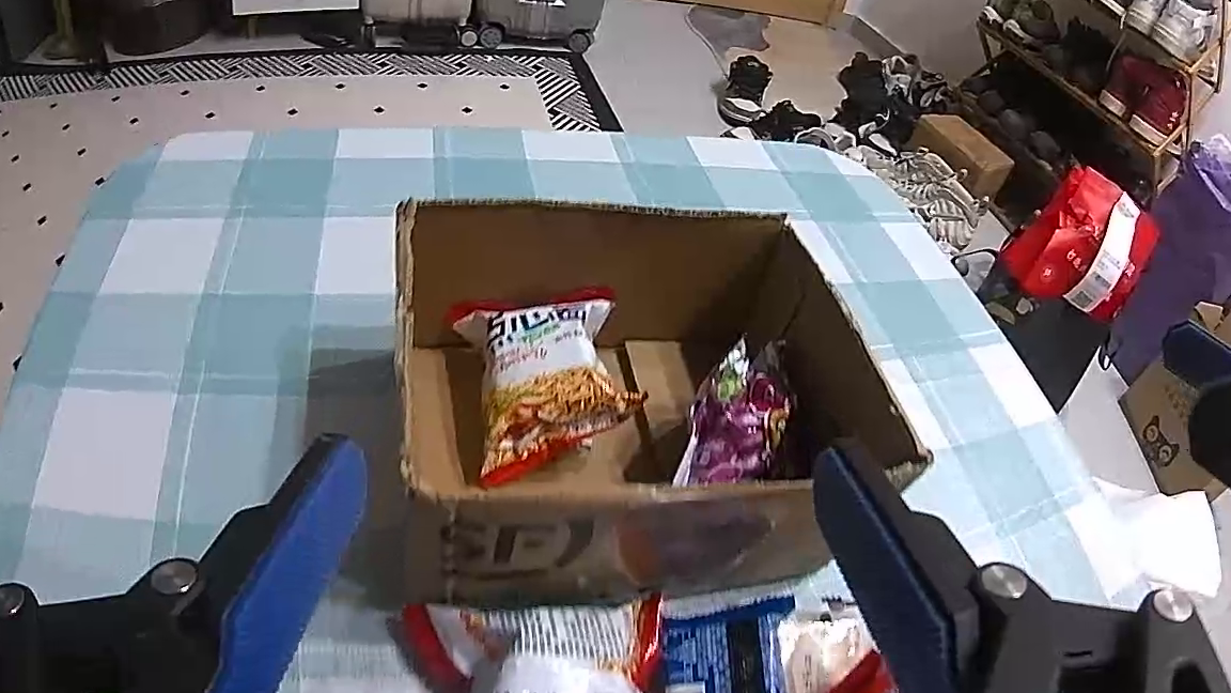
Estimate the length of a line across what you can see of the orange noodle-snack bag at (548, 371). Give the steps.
True size ≈ 8.6 cm
Edges: (538, 304), (562, 454)
Size in the image = √((562 − 538)² + (454 − 304)²) = 152 px
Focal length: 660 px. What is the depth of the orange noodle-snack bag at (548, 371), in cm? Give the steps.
Distance from the camera = focal length × true size ÷ size in the image = 660 × 8.6 ÷ 152 = 37.3 cm
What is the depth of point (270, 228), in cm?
48.7
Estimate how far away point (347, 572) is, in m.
0.306
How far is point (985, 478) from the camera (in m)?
0.424
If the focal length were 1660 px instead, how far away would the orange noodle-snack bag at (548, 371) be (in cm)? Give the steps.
Distance from the camera = focal length × true size ÷ size in the image = 1660 × 8.6 ÷ 152 = 93.9 cm
